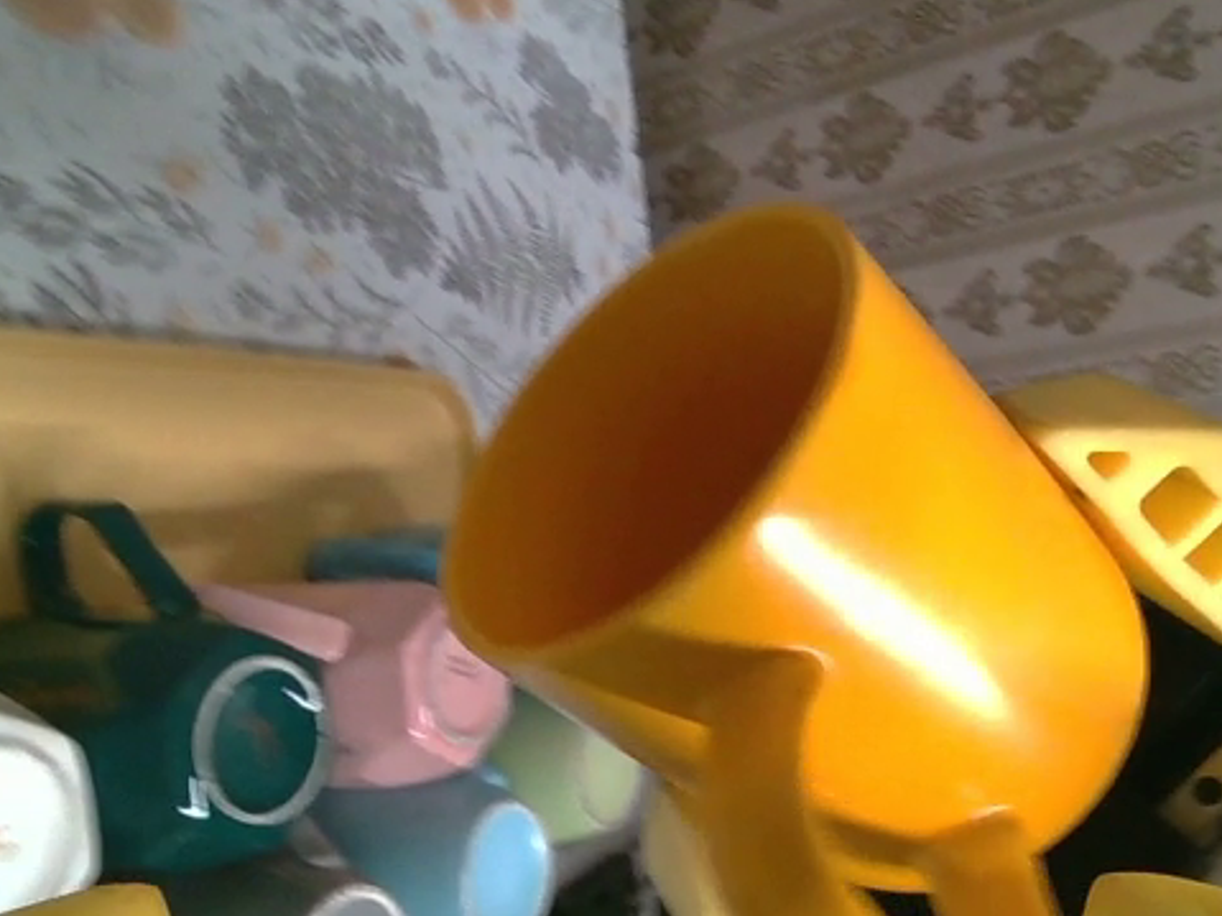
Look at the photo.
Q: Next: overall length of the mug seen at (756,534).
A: 11.4 centimeters.
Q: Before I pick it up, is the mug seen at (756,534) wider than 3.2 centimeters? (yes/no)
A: Yes.
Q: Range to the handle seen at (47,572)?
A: 31.9 centimeters.
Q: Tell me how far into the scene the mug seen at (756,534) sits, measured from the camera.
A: 11.4 centimeters.
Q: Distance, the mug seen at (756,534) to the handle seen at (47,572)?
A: 28.5 centimeters.
